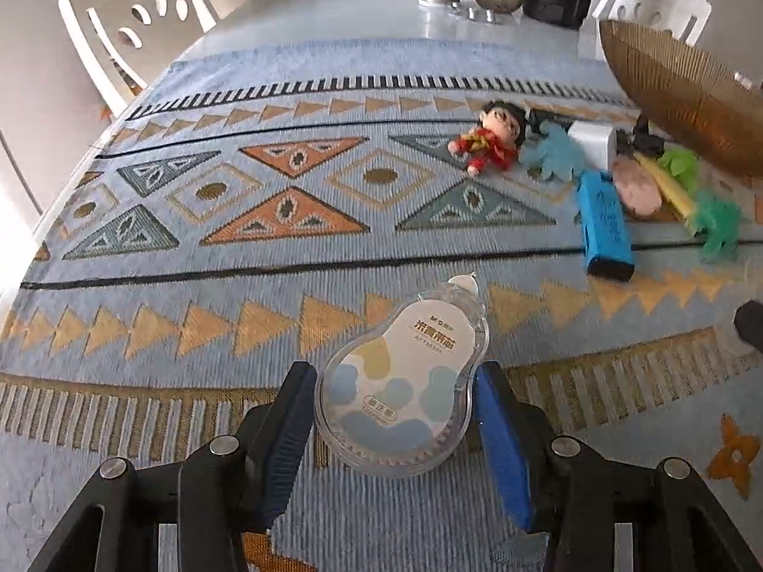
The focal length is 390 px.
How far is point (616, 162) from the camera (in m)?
0.225
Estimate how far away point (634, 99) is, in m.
0.274
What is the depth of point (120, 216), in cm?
19.2
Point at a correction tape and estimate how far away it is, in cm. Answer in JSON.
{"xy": [403, 392], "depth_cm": 10.9}
